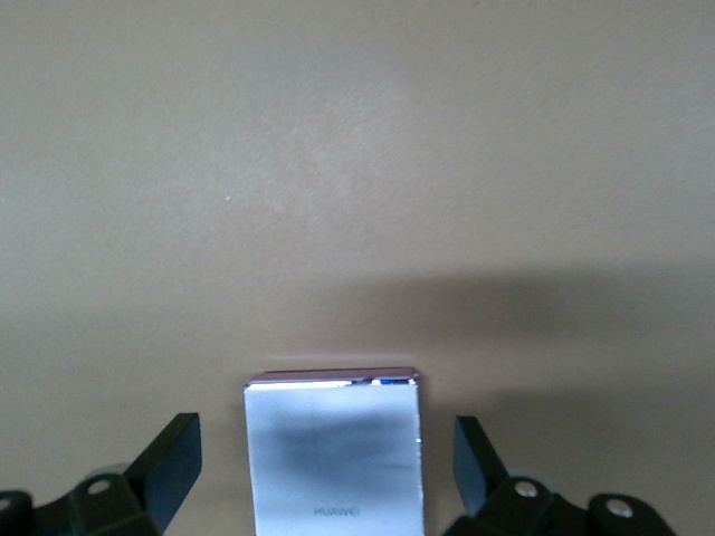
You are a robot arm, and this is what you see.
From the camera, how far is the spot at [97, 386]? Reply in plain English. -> From the lens, the spot at [97, 386] is about 0.210 m away.
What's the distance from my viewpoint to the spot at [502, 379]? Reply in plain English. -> From the lens, the spot at [502, 379] is about 0.189 m away.
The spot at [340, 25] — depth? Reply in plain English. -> From the look of it, the spot at [340, 25] is 0.184 m from the camera.
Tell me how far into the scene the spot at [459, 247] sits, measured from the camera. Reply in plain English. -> From the viewpoint of this photo, the spot at [459, 247] is 0.186 m away.
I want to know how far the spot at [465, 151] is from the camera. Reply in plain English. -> From the viewpoint of this photo, the spot at [465, 151] is 0.183 m away.
